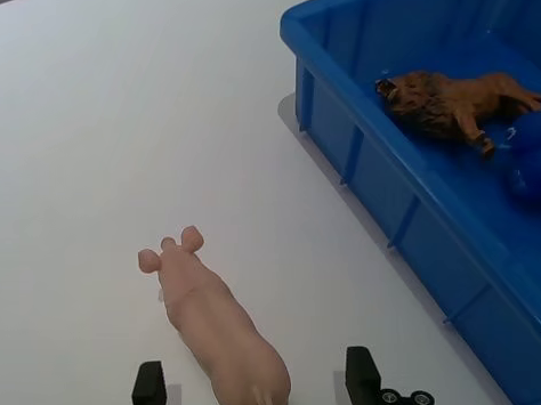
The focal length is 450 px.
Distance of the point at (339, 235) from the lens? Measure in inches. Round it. 10
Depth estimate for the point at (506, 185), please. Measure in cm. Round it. 26
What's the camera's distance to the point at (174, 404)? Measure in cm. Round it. 20
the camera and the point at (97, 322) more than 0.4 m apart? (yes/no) No.
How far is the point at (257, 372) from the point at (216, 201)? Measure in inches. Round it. 5
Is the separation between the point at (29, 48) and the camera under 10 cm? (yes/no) No.
